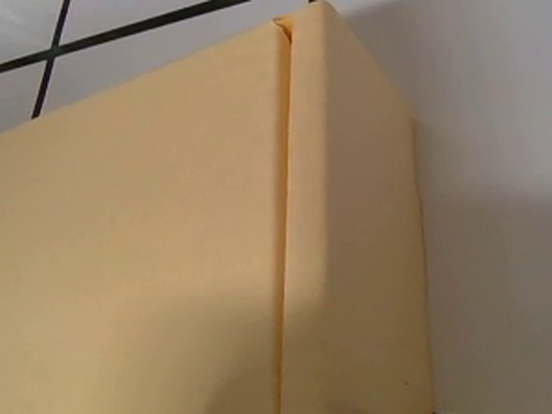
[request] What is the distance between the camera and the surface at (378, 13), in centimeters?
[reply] It's 15.8 centimeters away.
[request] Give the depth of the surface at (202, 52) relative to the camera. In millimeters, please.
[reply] That's 122 millimeters.
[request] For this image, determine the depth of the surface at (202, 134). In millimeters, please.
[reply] The depth is 115 millimeters.
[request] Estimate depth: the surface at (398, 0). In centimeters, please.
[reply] Its depth is about 15.5 centimeters.
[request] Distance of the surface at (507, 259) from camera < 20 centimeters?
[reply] Yes
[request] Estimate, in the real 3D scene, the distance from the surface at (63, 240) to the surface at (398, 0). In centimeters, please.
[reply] It comes to 8.6 centimeters.
